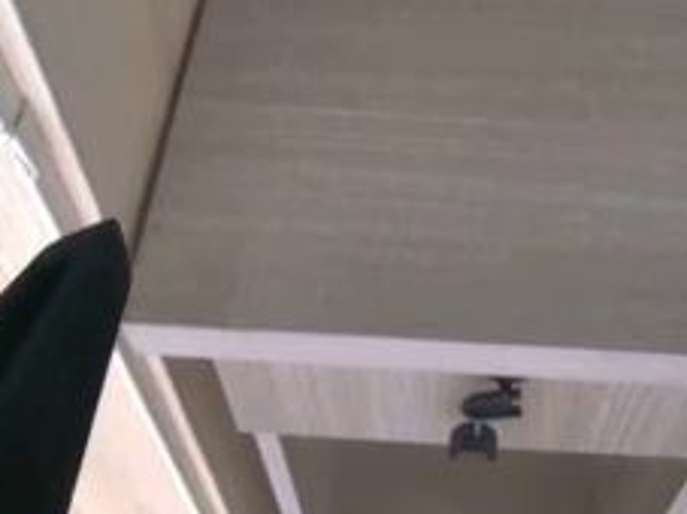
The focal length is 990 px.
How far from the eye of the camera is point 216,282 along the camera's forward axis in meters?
0.45

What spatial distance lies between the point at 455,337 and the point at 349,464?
607mm

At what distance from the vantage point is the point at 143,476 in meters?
0.61

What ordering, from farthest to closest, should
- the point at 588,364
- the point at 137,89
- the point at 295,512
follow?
the point at 295,512 > the point at 137,89 > the point at 588,364

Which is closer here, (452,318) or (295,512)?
(452,318)

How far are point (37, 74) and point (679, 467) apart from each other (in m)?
0.47

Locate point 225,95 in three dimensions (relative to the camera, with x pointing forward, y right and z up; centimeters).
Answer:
(50.9, -5.9, 7.9)

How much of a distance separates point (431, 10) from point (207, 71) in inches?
4.84

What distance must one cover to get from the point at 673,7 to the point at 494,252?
193mm

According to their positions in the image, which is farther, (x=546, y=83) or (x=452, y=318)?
(x=546, y=83)

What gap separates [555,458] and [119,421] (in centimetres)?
56.9

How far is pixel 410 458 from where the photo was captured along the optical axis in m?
1.01

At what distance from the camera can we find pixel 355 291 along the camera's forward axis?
440mm

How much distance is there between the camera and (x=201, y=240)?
1.507 feet

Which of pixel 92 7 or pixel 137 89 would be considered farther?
pixel 137 89

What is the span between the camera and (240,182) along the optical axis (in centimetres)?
47.7

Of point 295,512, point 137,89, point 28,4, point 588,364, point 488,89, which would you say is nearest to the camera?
point 28,4

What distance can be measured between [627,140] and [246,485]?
38.3cm

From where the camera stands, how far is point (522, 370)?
1.413 ft

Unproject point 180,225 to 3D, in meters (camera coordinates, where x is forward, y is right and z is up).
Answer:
(0.465, -0.075, 0.014)

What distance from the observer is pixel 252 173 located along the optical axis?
1.575ft

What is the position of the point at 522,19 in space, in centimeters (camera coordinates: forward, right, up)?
(53.4, 9.4, 12.5)

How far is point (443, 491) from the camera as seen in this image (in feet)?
3.22
